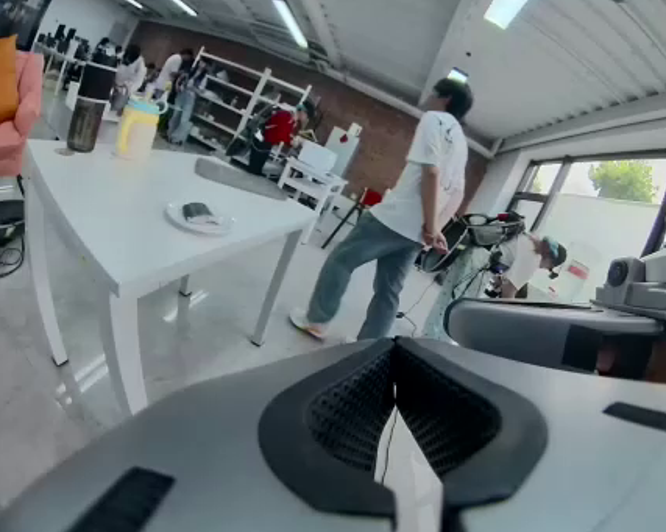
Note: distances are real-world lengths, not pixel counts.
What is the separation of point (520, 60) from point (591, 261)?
7.609ft

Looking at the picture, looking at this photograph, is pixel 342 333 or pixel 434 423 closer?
pixel 434 423

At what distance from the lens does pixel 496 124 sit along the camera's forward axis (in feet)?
9.52

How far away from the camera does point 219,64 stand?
379.5 centimetres

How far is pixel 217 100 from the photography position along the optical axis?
12.741 ft

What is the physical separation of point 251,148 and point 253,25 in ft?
10.09

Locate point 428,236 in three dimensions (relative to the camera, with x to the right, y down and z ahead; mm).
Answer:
(441, -131, 1033)

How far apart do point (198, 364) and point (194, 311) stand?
33.9 centimetres

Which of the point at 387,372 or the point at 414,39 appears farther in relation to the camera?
the point at 414,39

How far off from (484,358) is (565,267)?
3065 millimetres

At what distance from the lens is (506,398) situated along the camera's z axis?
51 millimetres

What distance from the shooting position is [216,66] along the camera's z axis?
3806 millimetres

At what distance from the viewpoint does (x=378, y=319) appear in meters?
1.36

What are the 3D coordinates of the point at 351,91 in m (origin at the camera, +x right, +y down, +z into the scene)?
(0.198, -3.249, 3.684)

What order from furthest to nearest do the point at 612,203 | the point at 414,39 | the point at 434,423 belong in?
1. the point at 414,39
2. the point at 612,203
3. the point at 434,423

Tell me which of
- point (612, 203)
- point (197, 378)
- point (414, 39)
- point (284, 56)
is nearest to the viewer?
point (197, 378)

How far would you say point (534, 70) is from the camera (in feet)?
4.34

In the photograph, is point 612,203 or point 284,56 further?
point 284,56

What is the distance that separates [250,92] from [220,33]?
1860mm

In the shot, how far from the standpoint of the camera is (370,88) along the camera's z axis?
3.51 metres

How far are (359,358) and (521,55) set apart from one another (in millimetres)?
2974

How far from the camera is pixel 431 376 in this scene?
0.08 metres

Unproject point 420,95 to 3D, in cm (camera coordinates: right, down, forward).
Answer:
(145.2, -305.6, 332.1)
